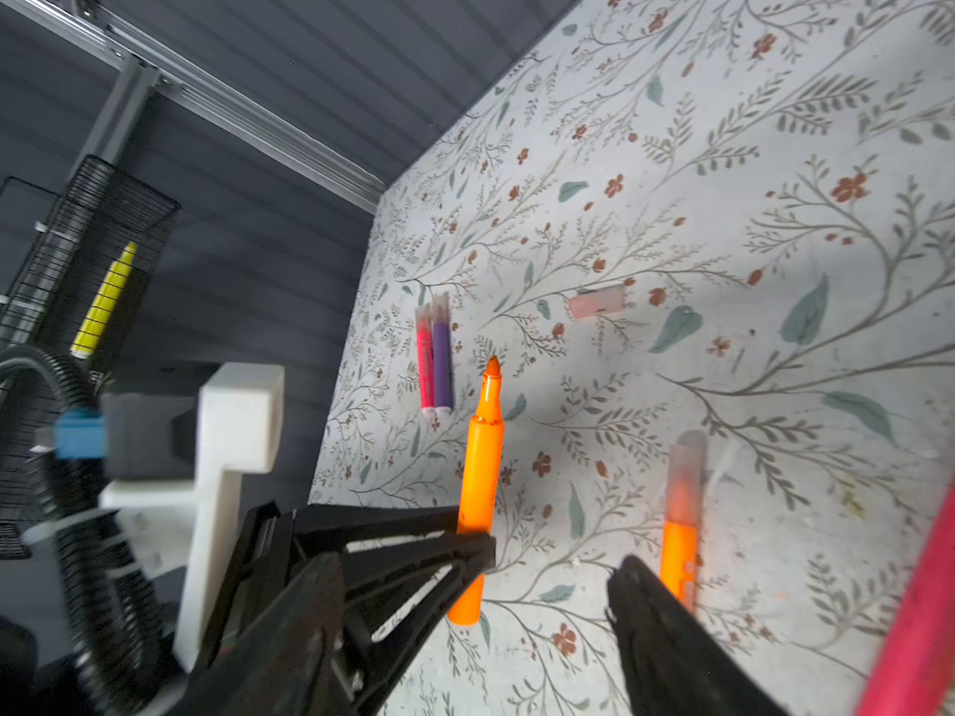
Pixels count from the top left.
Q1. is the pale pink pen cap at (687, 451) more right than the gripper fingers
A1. yes

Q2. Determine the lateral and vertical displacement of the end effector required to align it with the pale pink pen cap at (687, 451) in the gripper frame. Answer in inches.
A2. right by 4.4 inches, down by 2.0 inches

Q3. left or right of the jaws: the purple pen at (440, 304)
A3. left

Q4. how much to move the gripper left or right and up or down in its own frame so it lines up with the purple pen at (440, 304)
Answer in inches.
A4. left by 1.4 inches, down by 2.8 inches

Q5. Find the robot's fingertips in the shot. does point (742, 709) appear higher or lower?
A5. lower

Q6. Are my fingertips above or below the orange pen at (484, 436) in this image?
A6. below

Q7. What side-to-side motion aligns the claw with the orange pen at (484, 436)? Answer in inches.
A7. right by 0.2 inches

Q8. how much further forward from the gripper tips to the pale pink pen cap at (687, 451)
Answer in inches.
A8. 4.0 inches

